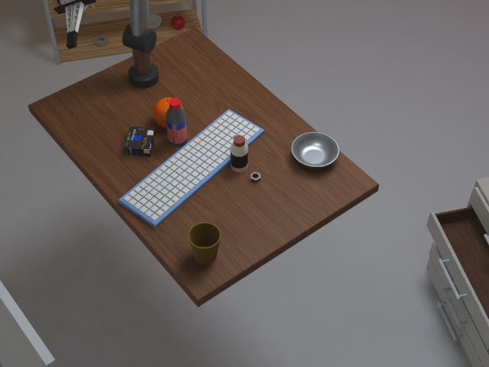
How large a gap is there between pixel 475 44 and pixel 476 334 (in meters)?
1.751

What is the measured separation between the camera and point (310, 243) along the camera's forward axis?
3.062 m

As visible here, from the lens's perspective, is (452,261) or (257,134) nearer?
(257,134)

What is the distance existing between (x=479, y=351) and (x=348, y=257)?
2.036ft

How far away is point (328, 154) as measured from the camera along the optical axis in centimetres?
212.3

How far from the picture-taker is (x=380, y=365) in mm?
2722

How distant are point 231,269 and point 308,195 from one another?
303 millimetres

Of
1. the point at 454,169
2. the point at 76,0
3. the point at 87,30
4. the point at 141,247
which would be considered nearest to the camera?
the point at 76,0

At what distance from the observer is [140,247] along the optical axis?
3042 millimetres

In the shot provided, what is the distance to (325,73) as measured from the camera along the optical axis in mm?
3711

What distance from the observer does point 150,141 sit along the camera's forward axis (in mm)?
2118

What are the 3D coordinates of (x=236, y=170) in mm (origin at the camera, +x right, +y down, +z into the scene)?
(-21, -35, 2080)

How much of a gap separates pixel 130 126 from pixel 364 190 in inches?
25.80

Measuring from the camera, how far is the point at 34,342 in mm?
1601

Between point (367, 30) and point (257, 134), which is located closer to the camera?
point (257, 134)

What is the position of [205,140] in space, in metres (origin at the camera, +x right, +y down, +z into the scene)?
(-0.104, -0.117, 2.137)

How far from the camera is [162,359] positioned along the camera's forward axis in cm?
272.9

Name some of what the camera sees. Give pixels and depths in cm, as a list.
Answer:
- bowl (315, 150): 213.4 cm
